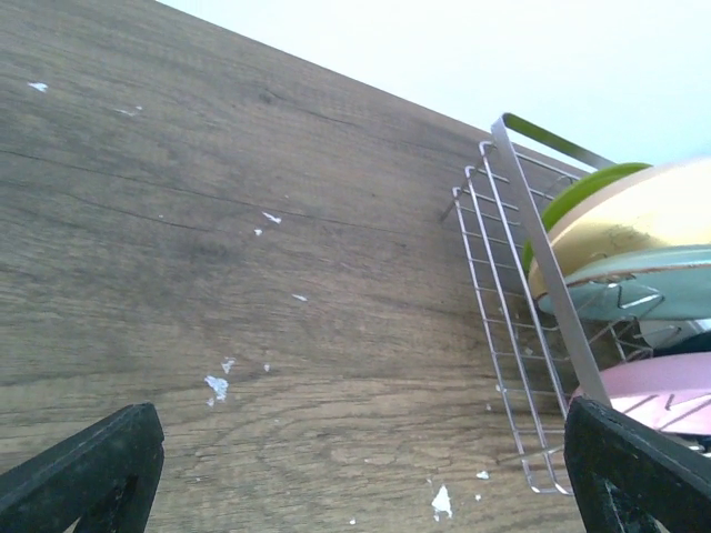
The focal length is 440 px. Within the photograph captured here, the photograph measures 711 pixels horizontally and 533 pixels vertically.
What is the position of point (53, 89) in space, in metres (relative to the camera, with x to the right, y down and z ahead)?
(-0.219, -0.130, 0.308)

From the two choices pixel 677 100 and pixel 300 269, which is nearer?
pixel 300 269

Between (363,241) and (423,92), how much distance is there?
265 millimetres

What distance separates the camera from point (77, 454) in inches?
2.71

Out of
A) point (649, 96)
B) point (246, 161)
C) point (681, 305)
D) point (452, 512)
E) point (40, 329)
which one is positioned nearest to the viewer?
point (40, 329)

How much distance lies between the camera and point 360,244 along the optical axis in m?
0.372

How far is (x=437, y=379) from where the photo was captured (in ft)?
1.100

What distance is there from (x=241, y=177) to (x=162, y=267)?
106 millimetres

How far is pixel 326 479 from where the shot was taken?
256mm

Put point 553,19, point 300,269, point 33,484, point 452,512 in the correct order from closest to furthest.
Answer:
1. point 33,484
2. point 452,512
3. point 300,269
4. point 553,19

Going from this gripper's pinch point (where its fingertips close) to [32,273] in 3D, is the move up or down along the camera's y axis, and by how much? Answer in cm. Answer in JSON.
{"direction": "up", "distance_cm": 3.3}

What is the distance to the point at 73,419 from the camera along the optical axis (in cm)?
21.4

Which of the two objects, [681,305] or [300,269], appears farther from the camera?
[681,305]

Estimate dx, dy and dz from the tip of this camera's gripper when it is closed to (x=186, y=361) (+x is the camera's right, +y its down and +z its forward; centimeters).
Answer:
(-10.2, 1.9, 15.9)

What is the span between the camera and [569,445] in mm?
93

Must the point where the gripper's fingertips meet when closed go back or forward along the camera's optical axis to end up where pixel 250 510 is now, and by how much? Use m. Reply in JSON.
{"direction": "forward", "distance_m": 0.134}

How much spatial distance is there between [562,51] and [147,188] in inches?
18.98

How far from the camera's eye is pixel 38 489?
6.0 cm

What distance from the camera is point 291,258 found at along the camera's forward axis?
0.330 metres

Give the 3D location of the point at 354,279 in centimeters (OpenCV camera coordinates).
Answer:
(-0.4, 0.7, 34.9)

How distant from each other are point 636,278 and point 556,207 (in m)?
0.088

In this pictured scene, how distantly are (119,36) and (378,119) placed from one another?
0.259m

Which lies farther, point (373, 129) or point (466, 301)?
point (373, 129)

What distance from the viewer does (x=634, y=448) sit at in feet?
0.231

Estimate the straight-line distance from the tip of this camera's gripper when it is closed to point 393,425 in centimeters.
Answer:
21.5

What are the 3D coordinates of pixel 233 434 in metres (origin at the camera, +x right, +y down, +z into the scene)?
(-0.071, 0.093, 0.245)

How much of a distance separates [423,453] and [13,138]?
338 millimetres
